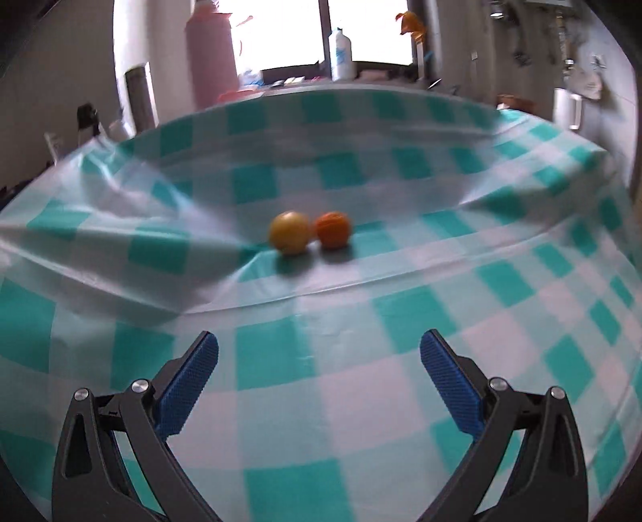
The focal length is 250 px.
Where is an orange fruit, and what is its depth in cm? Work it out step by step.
Location: (333, 230)
Edges: (328, 212), (339, 249)
Size in the image = √((339 - 328)² + (249 - 212)²) = 39 px
Actual size ≈ 4.1 cm
Depth = focal length · actual size / size in the image = 250 · 4.1 / 39 = 26.3 cm
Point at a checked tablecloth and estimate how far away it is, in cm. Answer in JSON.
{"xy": [361, 382], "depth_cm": 14.8}
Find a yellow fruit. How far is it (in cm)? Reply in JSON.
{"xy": [290, 233], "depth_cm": 24.4}
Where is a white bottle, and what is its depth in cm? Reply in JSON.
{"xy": [341, 54], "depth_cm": 70.9}
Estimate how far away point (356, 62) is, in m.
0.778
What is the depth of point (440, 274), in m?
0.217
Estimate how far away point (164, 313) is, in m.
0.184
